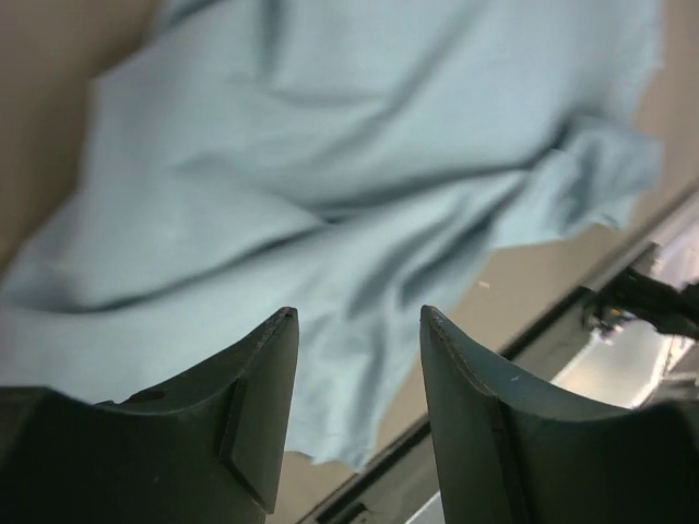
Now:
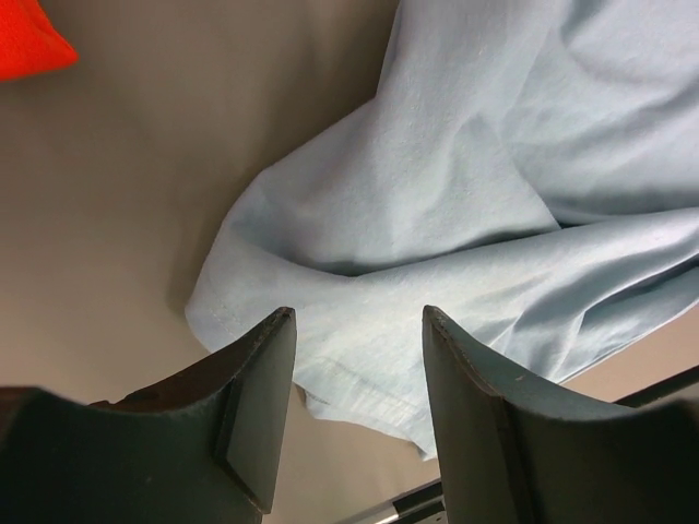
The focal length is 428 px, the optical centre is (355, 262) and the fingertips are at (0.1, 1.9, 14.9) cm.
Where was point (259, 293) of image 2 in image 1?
[44, 347]
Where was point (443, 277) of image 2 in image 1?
[220, 290]
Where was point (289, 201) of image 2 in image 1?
[49, 261]
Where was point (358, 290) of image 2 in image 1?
[134, 319]
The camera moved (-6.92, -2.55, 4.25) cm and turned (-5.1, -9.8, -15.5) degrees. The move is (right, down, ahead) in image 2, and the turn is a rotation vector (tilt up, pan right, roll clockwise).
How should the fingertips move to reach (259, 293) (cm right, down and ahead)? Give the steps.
In image 1: (44, 347)
Lens distortion: small
With the camera's turn undone = (44, 347) rotated by (5.1, 9.8, 15.5) degrees = (140, 234)
Parallax in x = 140 − 259 = -119 px
Pixels from centre = 140 − 355 = -215 px
Depth = (focal length × move right − pixels from centre × move ahead) ÷ parallax = (428 × (-6.92) − (-215) × 4.25) ÷ (-119) = (-2961.76 − (-913.75)) ÷ (-119) = -2048.01 ÷ (-119) = 17.2 cm
Right of the camera = (x − centre x) × depth ÷ focal length = (259 − 355) × 17.2 ÷ 428 = -3.9 cm
Down from the camera = (y − centre y) × depth ÷ focal length = (293 − 262) × 17.2 ÷ 428 = 1.2 cm
From the fingertips = (right, down, depth) − fingertips = (-3.9, 1.2, 17.2) − (0.1, 1.9, 14.9) = (-4.0, -0.7, 2.3) cm
Between the fingers? no
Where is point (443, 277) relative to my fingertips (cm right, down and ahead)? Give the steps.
In image 1: (220, 290)
Lens distortion: small
With the camera's turn undone = (220, 290) rotated by (5.1, 9.8, 15.5) degrees = (299, 226)
Parallax in x = 299 − 443 = -144 px
Pixels from centre = 299 − 355 = -56 px
Depth = (focal length × move right − pixels from centre × move ahead) ÷ parallax = (428 × (-6.92) − (-56) × 4.25) ÷ (-144) = (-2961.76 − (-238)) ÷ (-144) = -2723.76 ÷ (-144) = 18.9 cm
Right of the camera = (x − centre x) × depth ÷ focal length = (443 − 355) × 18.9 ÷ 428 = 3.9 cm
Down from the camera = (y − centre y) × depth ÷ focal length = (277 − 262) × 18.9 ÷ 428 = 0.7 cm
From the fingertips = (right, down, depth) − fingertips = (3.9, 0.7, 18.9) − (0.1, 1.9, 14.9) = (3.8, -1.2, 4.0) cm
Between the fingers? no
